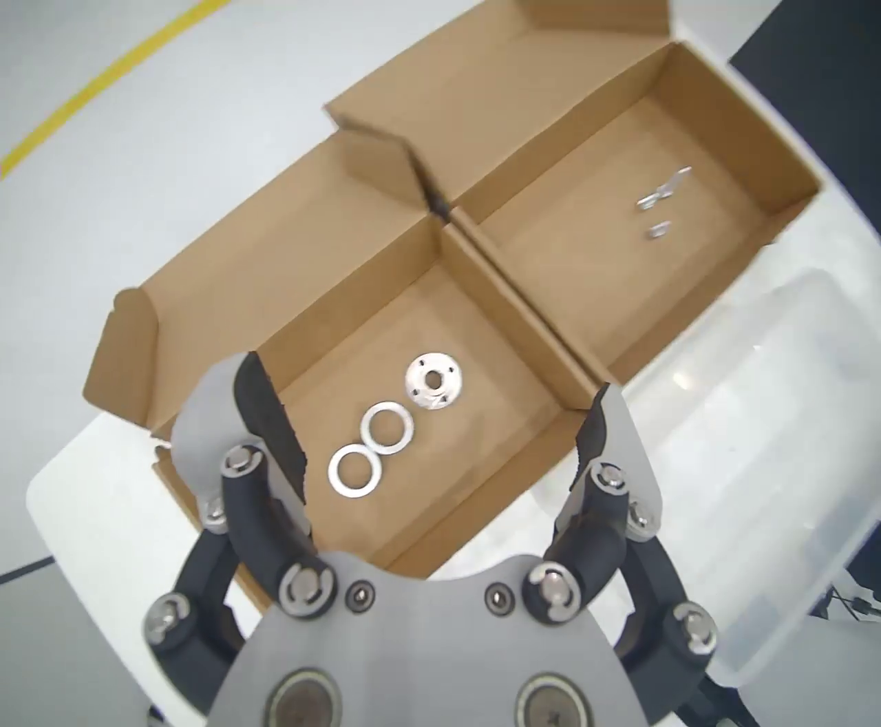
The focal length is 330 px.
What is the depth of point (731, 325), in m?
0.336
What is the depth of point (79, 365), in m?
1.053
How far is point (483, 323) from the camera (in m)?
0.337
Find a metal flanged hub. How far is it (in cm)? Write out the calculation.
Location: (432, 379)
Edges: (433, 352), (433, 409)
Apparent size = 409 − 352 = 57 px
Actual size ≈ 5.6 cm
Depth = focal length × actual size ÷ apparent size = 330 × 5.6 ÷ 57 = 32.4 cm
